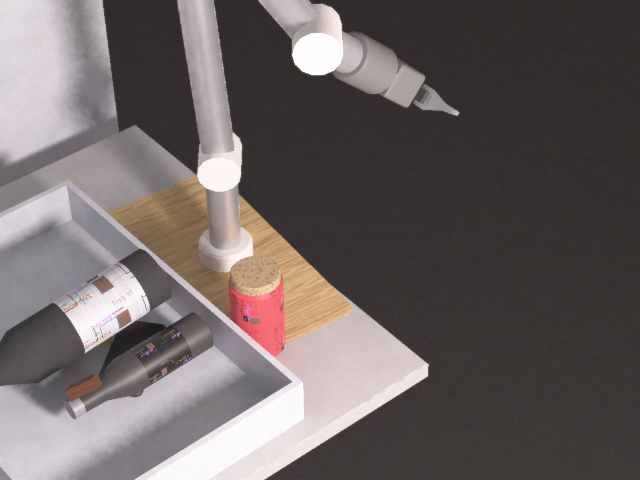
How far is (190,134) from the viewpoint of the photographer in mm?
4077

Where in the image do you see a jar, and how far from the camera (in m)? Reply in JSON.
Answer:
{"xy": [258, 301], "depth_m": 2.076}

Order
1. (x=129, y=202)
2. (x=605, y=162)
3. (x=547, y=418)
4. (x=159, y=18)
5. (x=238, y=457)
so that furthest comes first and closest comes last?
(x=159, y=18), (x=605, y=162), (x=547, y=418), (x=129, y=202), (x=238, y=457)

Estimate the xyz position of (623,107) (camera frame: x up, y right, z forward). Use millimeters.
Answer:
(378, 867, 4150)

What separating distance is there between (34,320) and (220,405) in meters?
0.293

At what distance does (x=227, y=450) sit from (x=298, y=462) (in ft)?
3.942

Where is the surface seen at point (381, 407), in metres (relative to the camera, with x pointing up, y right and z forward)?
(-0.379, 0.139, 3.292)

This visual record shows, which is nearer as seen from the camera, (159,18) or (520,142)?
(520,142)

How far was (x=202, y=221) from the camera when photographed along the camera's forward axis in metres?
2.409

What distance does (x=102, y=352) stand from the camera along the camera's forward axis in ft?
7.146

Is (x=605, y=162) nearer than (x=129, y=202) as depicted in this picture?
No

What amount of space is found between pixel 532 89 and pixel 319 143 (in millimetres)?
667

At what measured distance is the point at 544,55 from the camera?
435.4 centimetres

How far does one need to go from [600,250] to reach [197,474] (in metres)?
1.949

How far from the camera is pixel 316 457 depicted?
10.443 feet

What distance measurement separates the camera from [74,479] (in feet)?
6.543

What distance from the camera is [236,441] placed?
6.541 feet

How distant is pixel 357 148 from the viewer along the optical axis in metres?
4.019
